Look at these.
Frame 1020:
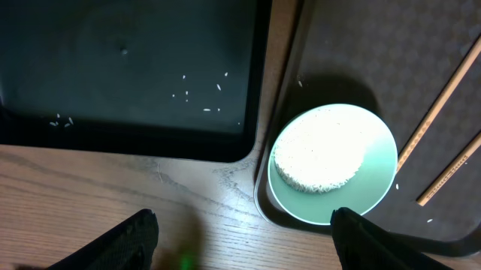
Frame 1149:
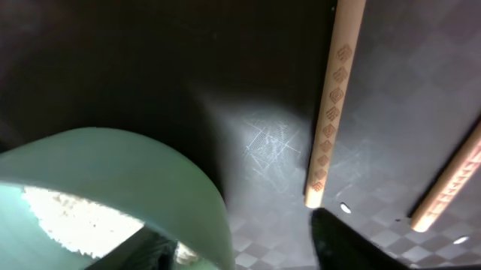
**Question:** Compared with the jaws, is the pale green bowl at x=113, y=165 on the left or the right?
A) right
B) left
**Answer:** B) left

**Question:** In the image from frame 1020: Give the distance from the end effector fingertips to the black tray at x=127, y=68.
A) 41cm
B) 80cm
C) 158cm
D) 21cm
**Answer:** D) 21cm

